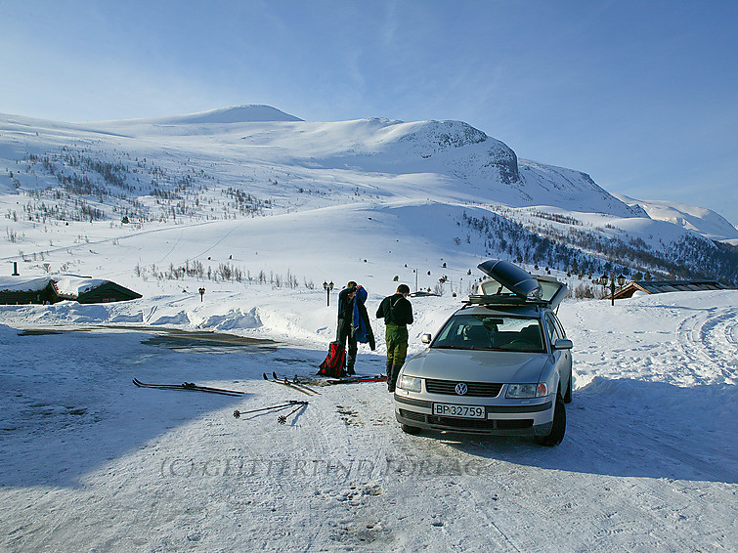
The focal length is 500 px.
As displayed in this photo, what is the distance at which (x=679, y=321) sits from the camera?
49.2 ft

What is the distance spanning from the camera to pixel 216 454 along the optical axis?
514cm

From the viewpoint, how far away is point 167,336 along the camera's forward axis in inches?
655

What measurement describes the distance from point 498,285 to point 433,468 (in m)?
7.90

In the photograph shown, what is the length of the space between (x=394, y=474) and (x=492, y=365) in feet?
5.66

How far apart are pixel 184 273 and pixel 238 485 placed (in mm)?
43478

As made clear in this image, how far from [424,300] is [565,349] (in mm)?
15779

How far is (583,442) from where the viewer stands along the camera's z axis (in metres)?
5.98

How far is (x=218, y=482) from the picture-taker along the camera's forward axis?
446 centimetres

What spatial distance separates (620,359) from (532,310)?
4911mm

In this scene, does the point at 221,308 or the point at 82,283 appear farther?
the point at 82,283

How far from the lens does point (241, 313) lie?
79.6 feet

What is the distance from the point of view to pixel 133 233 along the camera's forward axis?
6423cm

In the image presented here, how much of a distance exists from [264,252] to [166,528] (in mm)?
53697

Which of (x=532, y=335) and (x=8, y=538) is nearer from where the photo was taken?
(x=8, y=538)

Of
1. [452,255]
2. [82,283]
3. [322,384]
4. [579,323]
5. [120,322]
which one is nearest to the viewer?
[322,384]

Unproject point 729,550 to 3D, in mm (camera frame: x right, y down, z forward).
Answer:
(2567, 1952, 3570)

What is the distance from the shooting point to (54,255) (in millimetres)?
51009

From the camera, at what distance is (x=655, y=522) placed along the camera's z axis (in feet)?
13.0

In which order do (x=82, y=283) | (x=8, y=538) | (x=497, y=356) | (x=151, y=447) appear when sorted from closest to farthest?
(x=8, y=538), (x=151, y=447), (x=497, y=356), (x=82, y=283)

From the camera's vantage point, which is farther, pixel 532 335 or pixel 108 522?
pixel 532 335

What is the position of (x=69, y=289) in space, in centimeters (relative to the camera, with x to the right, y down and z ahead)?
(-1930, 86, 3236)

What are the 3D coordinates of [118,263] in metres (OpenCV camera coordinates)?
(-24.40, -1.28, 48.92)
